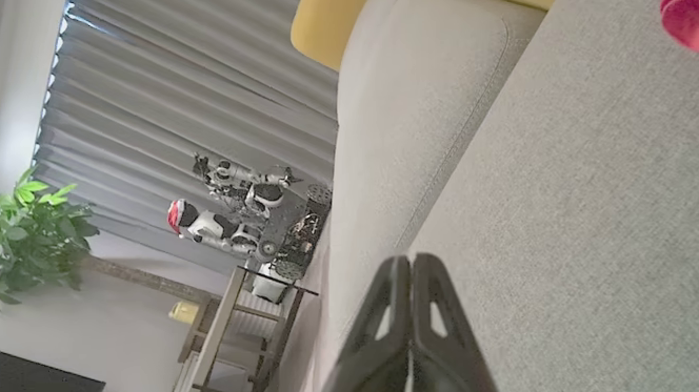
**Question:** Is the point at <467, 180> or is the point at <194, 24> the farther one from the camera?
**Answer:** the point at <194, 24>

**Question:** i need the depth for the point at <678, 362>
**Answer:** 161 millimetres

**Question:** The point at <657, 384> or the point at <568, 75>, which one's closer?
**Answer:** the point at <657, 384>

